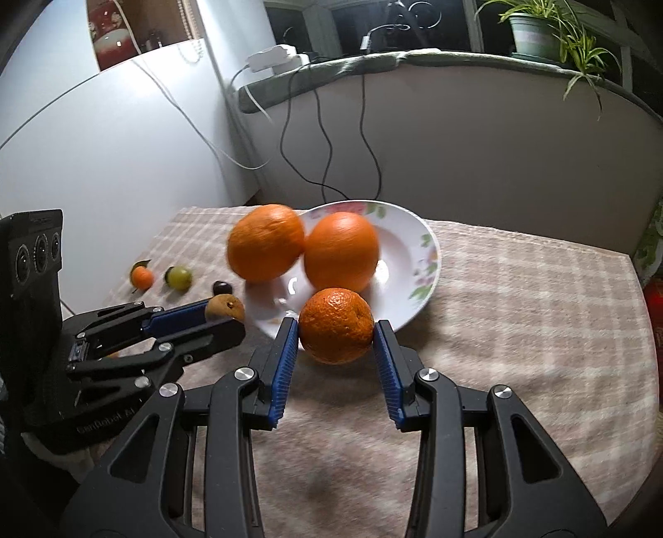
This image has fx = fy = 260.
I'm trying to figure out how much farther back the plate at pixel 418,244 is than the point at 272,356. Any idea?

0.135 m

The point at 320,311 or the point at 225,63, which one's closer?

The point at 320,311

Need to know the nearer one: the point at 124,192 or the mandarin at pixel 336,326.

The mandarin at pixel 336,326

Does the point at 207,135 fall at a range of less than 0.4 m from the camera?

No

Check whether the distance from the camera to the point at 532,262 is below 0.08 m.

No

